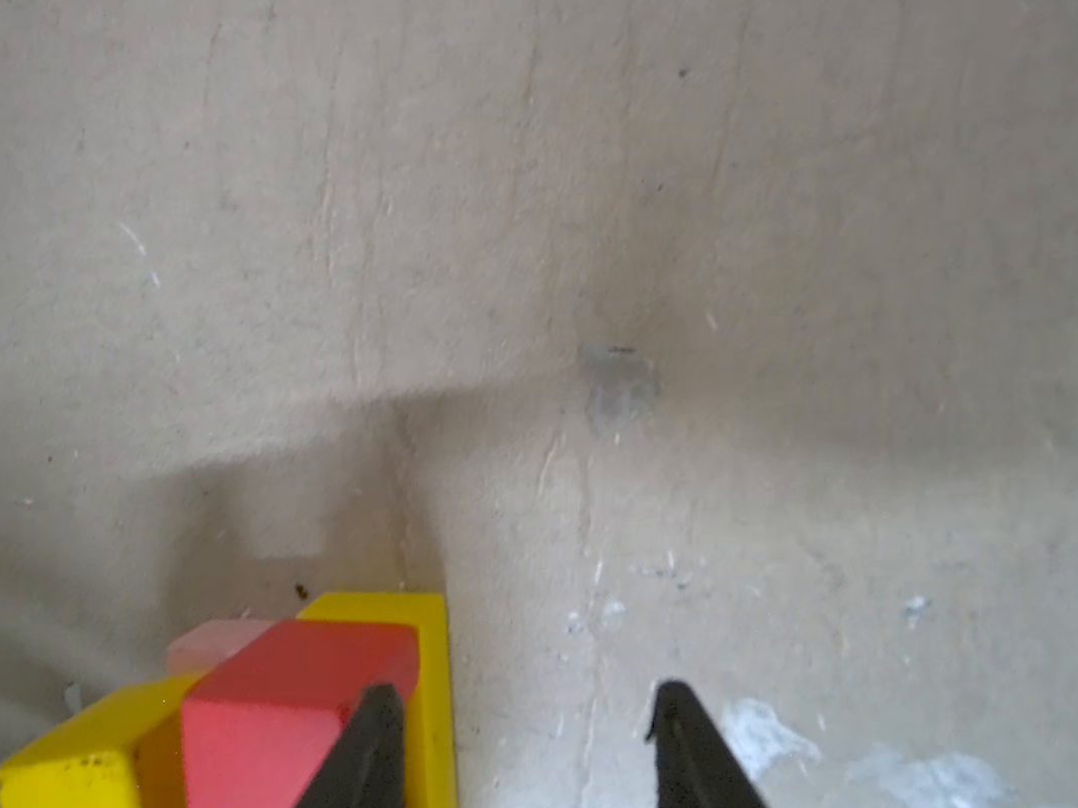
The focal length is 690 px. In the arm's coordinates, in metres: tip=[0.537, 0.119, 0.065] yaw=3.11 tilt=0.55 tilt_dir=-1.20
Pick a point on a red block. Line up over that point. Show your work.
Red block: pixel (264, 713)
Going straight down, the gripper lands at: (570, 606)
Gap right in the picture ≈ -0.041 m
Gap up in the picture ≈ -0.004 m
Picture right, in the arm's axes = (cos(yaw), sin(yaw)) = (cos(3.11), sin(3.11)) = (-1.000, 0.032)
Picture up, in the arm's axes = (-sin(yaw), cos(yaw)) = (-0.032, -1.000)
Move = gap right × picture right + gap up × picture up = -0.041 × (-1.000, 0.032) + (-0.004) × (-0.032, -1.000) = (0.041, 0.003) m
New position = tip + move = (0.537, 0.119) + (0.041, 0.003) = (0.578, 0.122) m
Length of the move = √(0.041² + 0.003²) = 0.041 m
Lined up before moving (within 0.02 m)? 0.041 ≥ 0.02, so no
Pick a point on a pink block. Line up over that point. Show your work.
Pink block: pixel (211, 637)
Going straight down, the gripper lands at: (570, 606)
Gap right in the picture ≈ -0.077 m
Gap up in the picture ≈ -0.008 m
Picture right, in the arm's axes = (cos(yaw), sin(yaw)) = (cos(3.11), sin(3.11)) = (-1.000, 0.032)
Picture up, in the arm's axes = (-sin(yaw), cos(yaw)) = (-0.032, -1.000)
Move = gap right × picture right + gap up × picture up = -0.077 × (-1.000, 0.032) + (-0.008) × (-0.032, -1.000) = (0.077, 0.006) m
New position = tip + move = (0.537, 0.119) + (0.077, 0.006) = (0.614, 0.125) m
Length of the move = √(0.077² + 0.006²) = 0.077 m
Lined up before moving (within 0.02 m)? 0.077 ≥ 0.02, so no
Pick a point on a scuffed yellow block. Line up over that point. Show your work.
Scuffed yellow block: pixel (89, 789)
Going straight down, the gripper lands at: (570, 606)
Gap right in the picture ≈ -0.074 m
Gap up in the picture ≈ -0.019 m
Picture right, in the arm's axes = (cos(yaw), sin(yaw)) = (cos(3.11), sin(3.11)) = (-1.000, 0.032)
Picture up, in the arm's axes = (-sin(yaw), cos(yaw)) = (-0.032, -1.000)
Move = gap right × picture right + gap up × picture up = -0.074 × (-1.000, 0.032) + (-0.019) × (-0.032, -1.000) = (0.075, 0.017) m
New position = tip + move = (0.537, 0.119) + (0.075, 0.017) = (0.612, 0.136) m
Length of the move = √(0.075² + 0.017²) = 0.077 m
Lined up before moving (within 0.02 m)? 0.077 ≥ 0.02, so no
